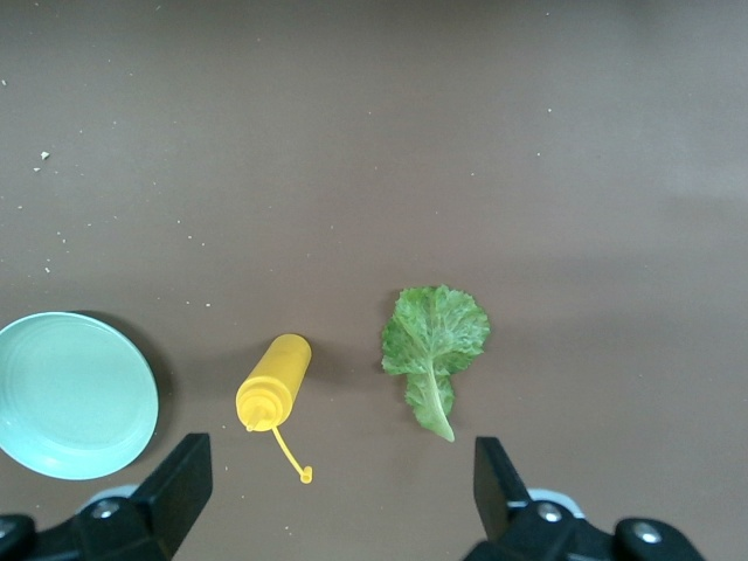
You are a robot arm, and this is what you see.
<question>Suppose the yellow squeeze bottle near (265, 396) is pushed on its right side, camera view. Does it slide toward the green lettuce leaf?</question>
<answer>No</answer>
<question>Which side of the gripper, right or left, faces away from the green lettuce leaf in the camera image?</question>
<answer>Left</answer>
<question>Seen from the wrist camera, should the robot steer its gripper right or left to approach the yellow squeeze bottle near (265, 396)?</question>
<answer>Left</answer>
